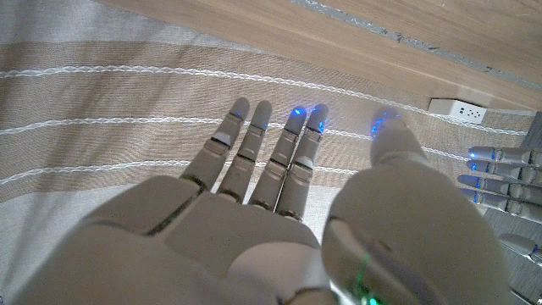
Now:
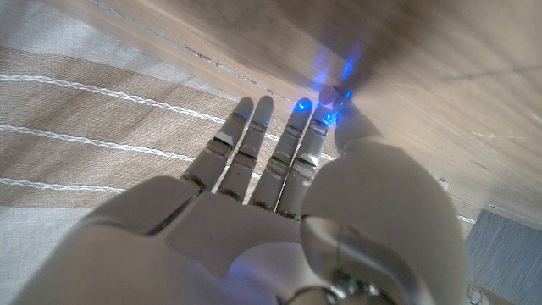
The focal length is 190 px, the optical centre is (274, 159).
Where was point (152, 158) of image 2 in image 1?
[180, 127]
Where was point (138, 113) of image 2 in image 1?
[158, 83]
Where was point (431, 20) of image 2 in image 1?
out of view
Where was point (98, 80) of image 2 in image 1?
[115, 58]
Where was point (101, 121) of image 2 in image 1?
[127, 99]
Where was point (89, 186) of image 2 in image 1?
[132, 163]
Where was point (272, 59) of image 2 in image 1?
out of view
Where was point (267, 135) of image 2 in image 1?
[284, 81]
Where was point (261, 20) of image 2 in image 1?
out of view
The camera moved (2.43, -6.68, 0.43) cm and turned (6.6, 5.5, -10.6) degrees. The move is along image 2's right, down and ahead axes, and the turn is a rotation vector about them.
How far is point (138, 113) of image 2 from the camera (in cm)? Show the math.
Same point in image 1: (158, 83)
Lens distortion: small, but non-square pixels can throw off triangulation
Depth by eye ~ 42.9 cm
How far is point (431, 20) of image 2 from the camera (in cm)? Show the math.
Same point in image 1: out of view, so can't triangulate
Depth by eye ~ 5.5 cm
